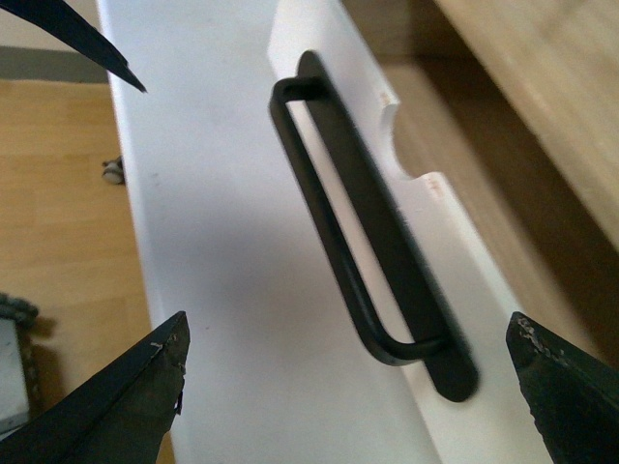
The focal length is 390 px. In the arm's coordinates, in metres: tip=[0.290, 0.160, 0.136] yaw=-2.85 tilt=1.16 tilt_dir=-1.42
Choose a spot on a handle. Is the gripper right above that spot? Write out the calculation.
Handle: at (363, 223)
Going straight down, the gripper lands at: (226, 434)
Gap right in the picture ≈ 0.036 m
Gap up in the picture ≈ 0.078 m
Picture right, in the arm's axes = (cos(yaw), sin(yaw)) = (cos(-2.85), sin(-2.85)) = (-0.958, -0.287)
Picture up, in the arm's axes = (-sin(yaw), cos(yaw)) = (0.287, -0.958)
Move = gap right × picture right + gap up × picture up = 0.036 × (-0.958, -0.287) + 0.078 × (0.287, -0.958) = (-0.012, -0.085) m
Goal = tip + move = (0.290, 0.160) + (-0.012, -0.085) = (0.278, 0.075) m
Length of the move = √((-0.012)² + (-0.085)²) = 0.086 m
Lined up (within 0.02 m)? 0.086 ≥ 0.02, so no
